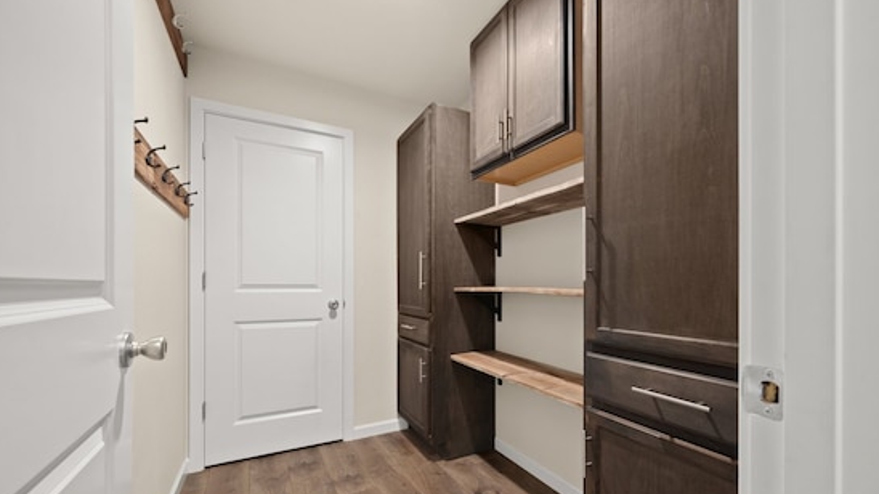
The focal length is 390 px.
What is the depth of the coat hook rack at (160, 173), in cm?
163.7
